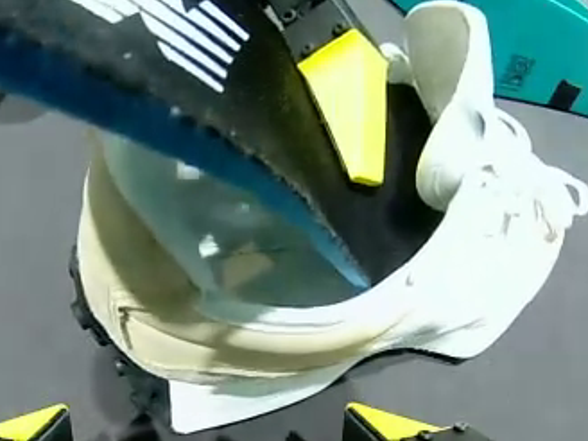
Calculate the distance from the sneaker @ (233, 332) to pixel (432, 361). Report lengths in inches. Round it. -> They're about 5 inches apart.
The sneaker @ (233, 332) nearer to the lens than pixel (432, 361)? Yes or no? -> yes
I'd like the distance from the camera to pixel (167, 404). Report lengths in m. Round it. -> Roughly 0.15 metres from the viewpoint.
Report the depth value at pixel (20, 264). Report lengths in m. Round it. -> I'd estimate 0.18 metres.
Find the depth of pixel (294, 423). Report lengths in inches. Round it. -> Close to 6 inches.
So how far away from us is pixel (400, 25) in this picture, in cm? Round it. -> Roughly 43 centimetres from the viewpoint.
